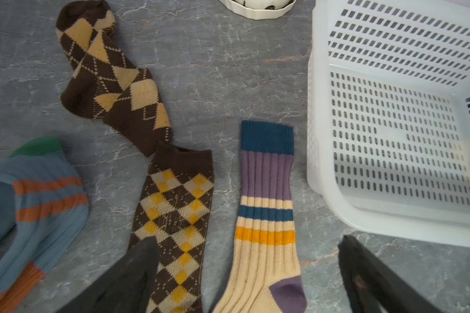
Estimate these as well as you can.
If the photo were cut vertically halfway between the dark-brown argyle sock at (175, 222) and the cream sock at (263, 237), would the dark-brown argyle sock at (175, 222) be on the right or left piece? -> Left
If something is placed just right of the dark-brown argyle sock at (175, 222) in the picture, is it on the side of the dark-brown argyle sock at (175, 222) that faces the cream sock at (263, 237)? -> Yes
